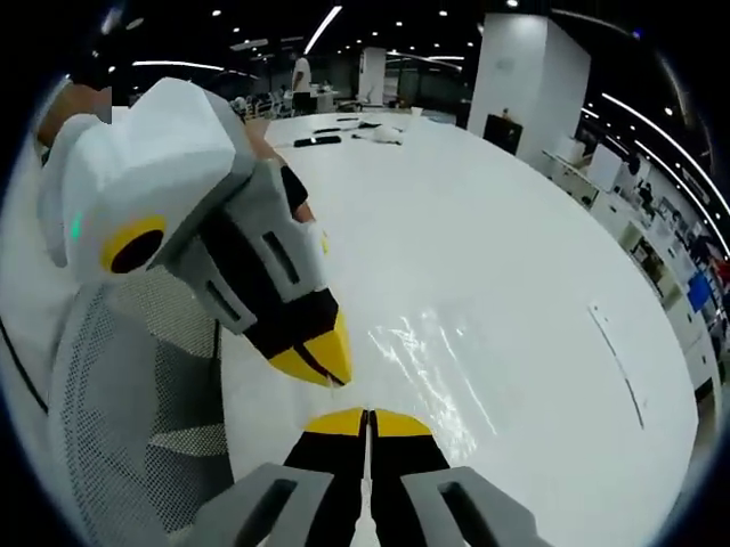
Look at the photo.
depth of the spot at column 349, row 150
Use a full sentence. The distance between the lens and the spot at column 349, row 150 is 0.660 meters.
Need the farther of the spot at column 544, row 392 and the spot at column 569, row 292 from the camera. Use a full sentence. From the camera's viewpoint, the farther of the spot at column 544, row 392 and the spot at column 569, row 292 is the spot at column 569, row 292.
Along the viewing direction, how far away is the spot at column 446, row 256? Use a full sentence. Seen from the camera, the spot at column 446, row 256 lies at a depth of 0.360 meters.
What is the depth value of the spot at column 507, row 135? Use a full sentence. In this image, the depth of the spot at column 507, row 135 is roughly 1.690 meters.
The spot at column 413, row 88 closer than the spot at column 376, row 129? no
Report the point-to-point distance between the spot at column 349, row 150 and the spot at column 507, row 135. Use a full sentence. Going straight from the spot at column 349, row 150 to the spot at column 507, row 135 covers 2.086 meters.
